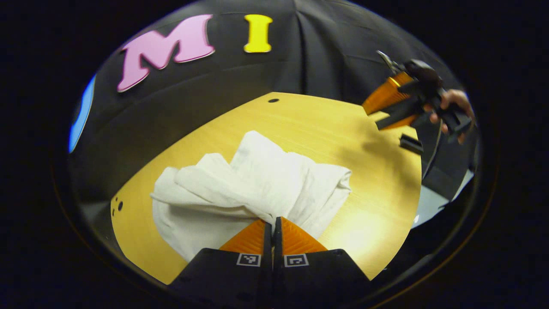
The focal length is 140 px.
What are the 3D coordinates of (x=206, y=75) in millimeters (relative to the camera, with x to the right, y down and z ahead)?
(-233, -318, 351)

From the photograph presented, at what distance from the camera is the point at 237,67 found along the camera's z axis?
0.40 m

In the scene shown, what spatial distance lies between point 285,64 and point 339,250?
742 mm

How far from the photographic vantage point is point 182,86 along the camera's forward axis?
12.78 inches

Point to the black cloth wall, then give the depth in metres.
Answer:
[240, 73], 0.426 metres

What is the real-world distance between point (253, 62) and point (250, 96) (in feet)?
0.58

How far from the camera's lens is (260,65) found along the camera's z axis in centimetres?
44.9

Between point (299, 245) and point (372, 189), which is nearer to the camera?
point (299, 245)

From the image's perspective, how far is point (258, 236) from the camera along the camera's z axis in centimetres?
9.0

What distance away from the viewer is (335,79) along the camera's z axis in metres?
0.70

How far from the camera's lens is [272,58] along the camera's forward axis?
44.5cm

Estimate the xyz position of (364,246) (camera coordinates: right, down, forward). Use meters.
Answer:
(0.123, 0.138, 0.116)

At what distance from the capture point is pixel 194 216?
0.14 m

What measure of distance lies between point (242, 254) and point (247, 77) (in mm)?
594

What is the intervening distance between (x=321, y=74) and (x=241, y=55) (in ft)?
1.69

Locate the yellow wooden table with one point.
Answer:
(326, 124)

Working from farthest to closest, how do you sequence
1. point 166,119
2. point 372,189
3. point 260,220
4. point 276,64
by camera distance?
point 276,64
point 166,119
point 372,189
point 260,220

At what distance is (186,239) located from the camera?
0.12 metres

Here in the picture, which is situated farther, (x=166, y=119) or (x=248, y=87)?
(x=248, y=87)
